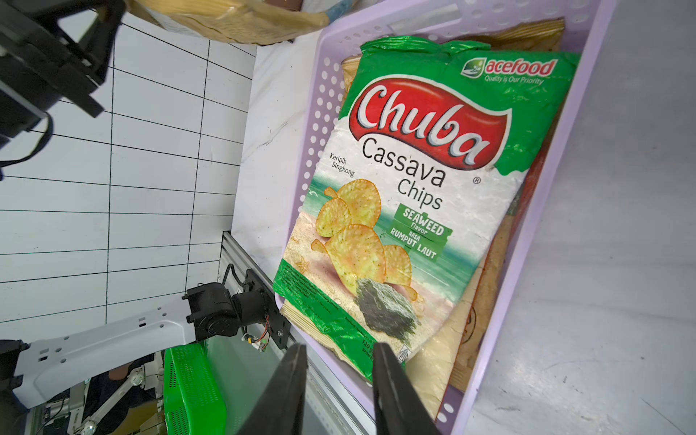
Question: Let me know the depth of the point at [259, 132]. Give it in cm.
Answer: 59.4 cm

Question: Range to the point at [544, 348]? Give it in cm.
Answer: 19.9 cm

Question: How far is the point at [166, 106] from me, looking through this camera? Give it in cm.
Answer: 57.4 cm

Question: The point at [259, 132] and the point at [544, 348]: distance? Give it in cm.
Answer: 61.1 cm

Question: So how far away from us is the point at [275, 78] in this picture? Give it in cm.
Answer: 54.2 cm

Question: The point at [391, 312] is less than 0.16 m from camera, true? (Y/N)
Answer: N

